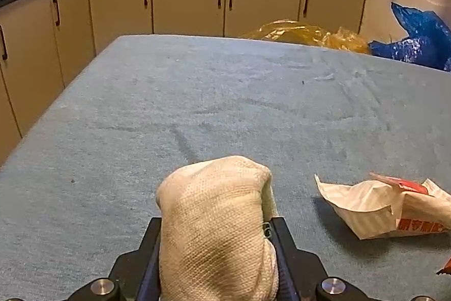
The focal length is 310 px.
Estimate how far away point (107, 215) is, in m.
0.20
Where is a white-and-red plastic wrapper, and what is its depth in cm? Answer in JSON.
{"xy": [382, 205], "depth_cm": 17.1}
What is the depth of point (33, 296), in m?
0.14
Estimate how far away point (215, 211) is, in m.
0.09
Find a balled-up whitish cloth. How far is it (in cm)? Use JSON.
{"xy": [215, 257], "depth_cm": 8.3}
